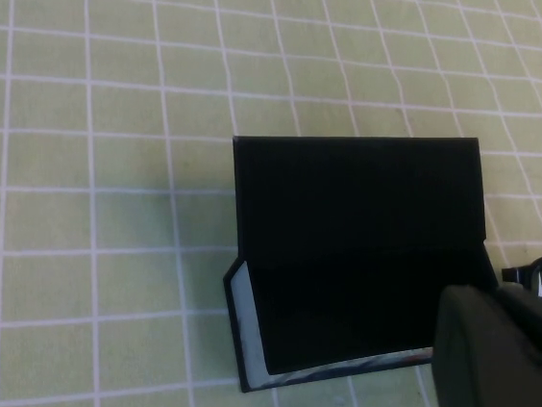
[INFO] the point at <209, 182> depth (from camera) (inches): 15.0
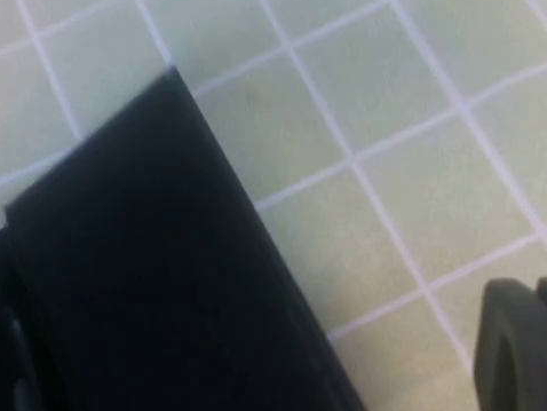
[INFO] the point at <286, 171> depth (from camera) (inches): 10.2
